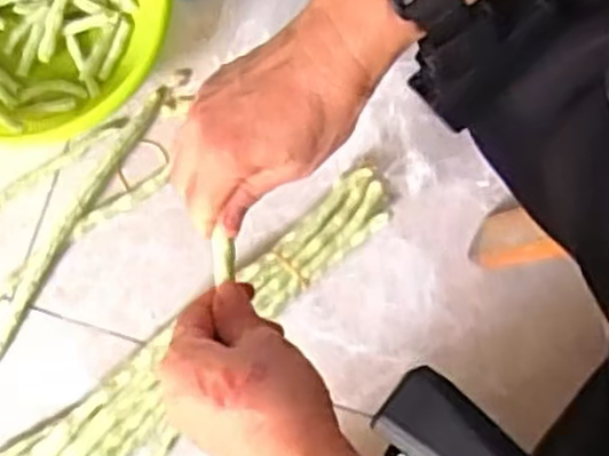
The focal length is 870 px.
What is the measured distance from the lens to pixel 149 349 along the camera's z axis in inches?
26.07

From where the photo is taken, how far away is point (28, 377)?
0.690m

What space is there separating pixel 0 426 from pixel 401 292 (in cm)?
34.4

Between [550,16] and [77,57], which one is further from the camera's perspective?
[77,57]

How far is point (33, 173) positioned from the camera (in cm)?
70.4

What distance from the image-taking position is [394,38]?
0.409 meters

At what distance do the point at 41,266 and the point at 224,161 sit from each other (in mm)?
320

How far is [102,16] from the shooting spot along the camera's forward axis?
0.727 meters

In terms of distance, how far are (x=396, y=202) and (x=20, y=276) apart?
0.316 m

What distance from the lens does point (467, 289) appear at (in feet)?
2.418

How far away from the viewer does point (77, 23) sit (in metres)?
0.719

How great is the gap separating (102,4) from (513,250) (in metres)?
0.392

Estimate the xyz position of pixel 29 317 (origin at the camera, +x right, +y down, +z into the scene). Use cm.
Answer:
(-22.6, 7.4, 69.3)

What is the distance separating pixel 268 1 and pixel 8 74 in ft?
0.743

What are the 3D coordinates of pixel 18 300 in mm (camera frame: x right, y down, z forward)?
(-229, 58, 675)

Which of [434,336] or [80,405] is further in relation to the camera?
[434,336]

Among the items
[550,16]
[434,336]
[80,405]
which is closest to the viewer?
[550,16]

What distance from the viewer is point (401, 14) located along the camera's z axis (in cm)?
39.7

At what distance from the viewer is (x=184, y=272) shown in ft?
2.363

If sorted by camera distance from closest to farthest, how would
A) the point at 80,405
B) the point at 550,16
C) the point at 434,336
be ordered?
the point at 550,16 → the point at 80,405 → the point at 434,336

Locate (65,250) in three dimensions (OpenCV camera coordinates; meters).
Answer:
(-0.195, 0.019, 0.692)

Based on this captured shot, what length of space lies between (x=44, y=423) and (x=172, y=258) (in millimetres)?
169
